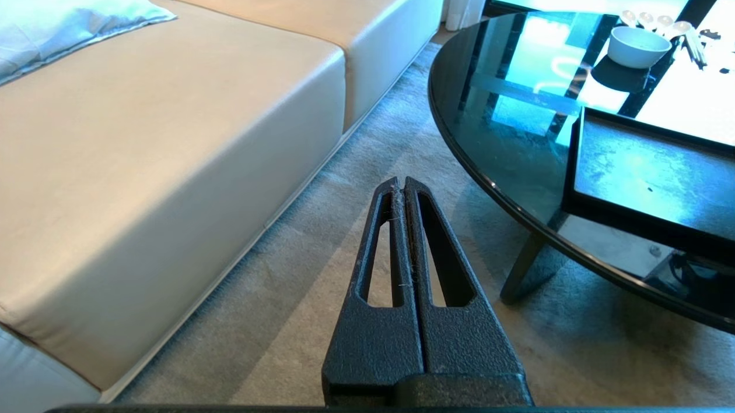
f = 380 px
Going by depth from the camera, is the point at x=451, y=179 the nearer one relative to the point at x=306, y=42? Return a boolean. False
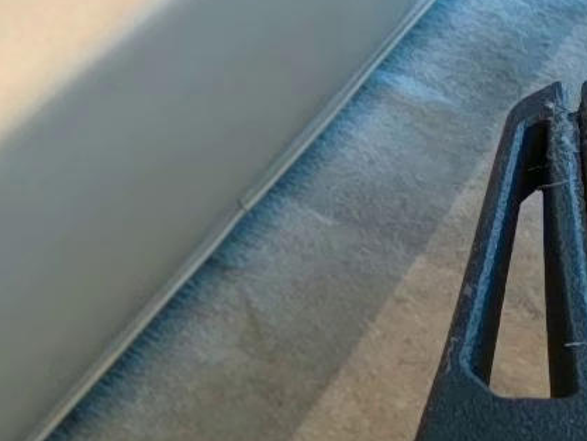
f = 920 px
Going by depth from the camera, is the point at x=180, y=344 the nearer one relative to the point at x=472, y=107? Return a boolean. True
